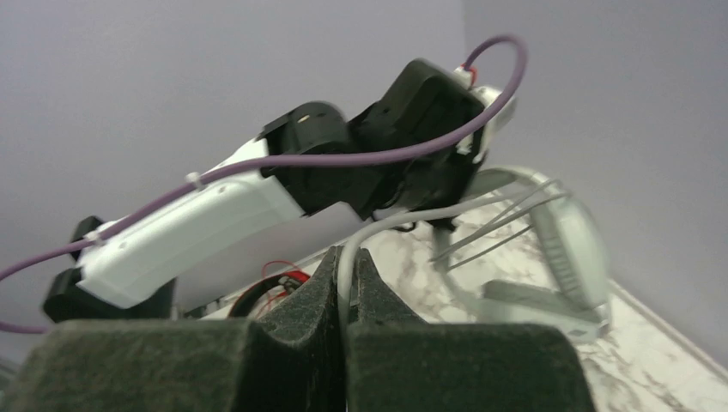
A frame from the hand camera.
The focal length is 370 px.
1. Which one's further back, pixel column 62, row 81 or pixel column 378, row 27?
pixel column 378, row 27
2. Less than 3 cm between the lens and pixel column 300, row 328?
no
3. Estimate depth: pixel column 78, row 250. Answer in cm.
31 cm
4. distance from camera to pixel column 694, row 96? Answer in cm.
41 cm
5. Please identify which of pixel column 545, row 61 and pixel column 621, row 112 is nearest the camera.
pixel column 621, row 112
